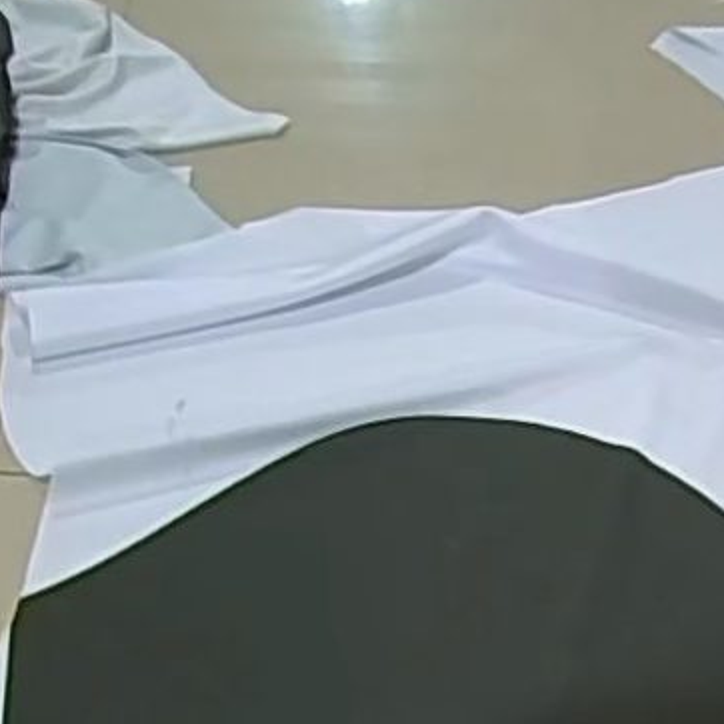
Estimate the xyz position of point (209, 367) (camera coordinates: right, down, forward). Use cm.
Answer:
(-7.6, 0.3, 65.7)

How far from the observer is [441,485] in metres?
0.624

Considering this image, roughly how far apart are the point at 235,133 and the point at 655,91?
0.429 m

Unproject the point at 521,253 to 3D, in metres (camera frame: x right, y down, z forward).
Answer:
(0.085, -0.058, 0.706)

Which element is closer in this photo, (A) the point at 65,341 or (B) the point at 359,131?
(A) the point at 65,341

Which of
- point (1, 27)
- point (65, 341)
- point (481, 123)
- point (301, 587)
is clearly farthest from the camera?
point (481, 123)

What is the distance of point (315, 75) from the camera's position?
1.047 meters

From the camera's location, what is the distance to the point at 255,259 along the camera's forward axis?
70.8 centimetres

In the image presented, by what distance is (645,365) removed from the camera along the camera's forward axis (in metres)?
0.667

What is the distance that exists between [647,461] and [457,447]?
9.2cm

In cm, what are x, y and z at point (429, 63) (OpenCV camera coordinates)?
(5.3, -23.4, 104.1)

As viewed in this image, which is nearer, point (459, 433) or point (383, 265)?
point (459, 433)

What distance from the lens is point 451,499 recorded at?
24.37 inches

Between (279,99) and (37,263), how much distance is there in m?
0.426

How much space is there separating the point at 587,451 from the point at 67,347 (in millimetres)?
264

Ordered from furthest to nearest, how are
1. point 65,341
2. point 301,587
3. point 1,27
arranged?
point 1,27 > point 65,341 > point 301,587

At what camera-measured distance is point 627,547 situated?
1.984 ft

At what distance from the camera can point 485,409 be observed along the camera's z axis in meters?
0.647

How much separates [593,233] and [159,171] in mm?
244

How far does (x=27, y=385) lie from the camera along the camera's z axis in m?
0.652

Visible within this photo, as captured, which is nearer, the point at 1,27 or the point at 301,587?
the point at 301,587

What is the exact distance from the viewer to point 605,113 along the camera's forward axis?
1083 millimetres

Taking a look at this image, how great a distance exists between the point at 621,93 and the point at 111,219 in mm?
510
